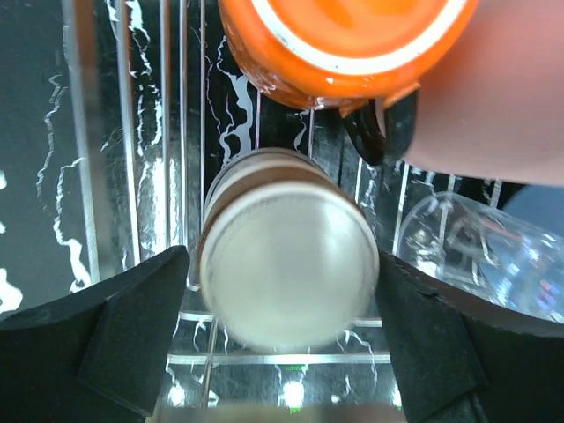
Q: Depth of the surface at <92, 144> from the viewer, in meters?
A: Roughly 0.209 m
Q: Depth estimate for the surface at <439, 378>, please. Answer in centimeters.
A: Roughly 8.7 cm
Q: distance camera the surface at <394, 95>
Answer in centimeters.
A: Roughly 11.5 cm
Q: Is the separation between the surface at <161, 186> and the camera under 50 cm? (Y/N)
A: Y
